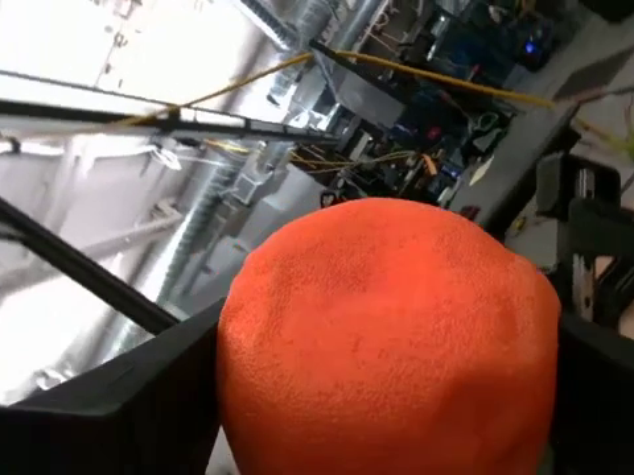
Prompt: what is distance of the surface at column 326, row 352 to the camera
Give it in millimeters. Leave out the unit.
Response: 73

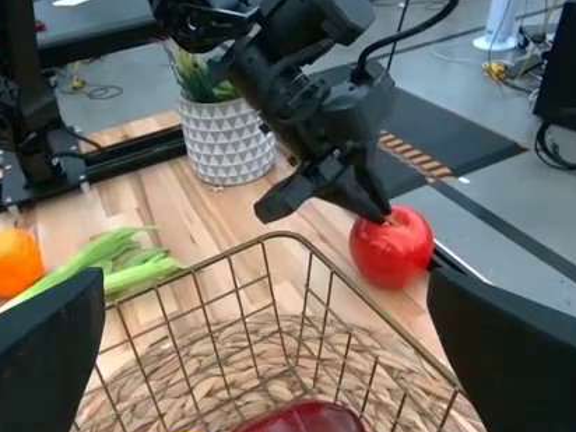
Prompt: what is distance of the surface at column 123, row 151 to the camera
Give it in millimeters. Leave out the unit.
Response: 706

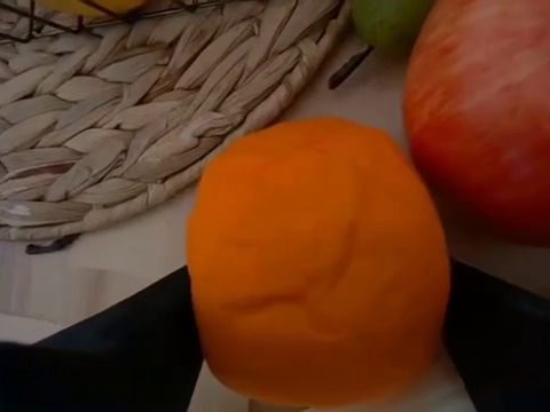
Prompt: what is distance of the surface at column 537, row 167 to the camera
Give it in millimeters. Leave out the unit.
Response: 75

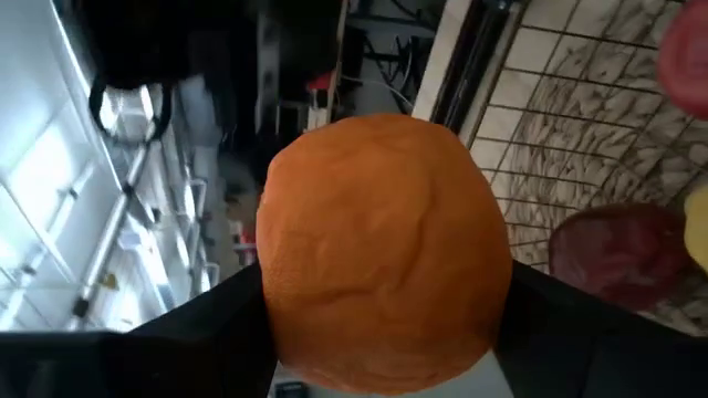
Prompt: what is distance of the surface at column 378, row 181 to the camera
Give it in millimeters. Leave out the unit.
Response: 75

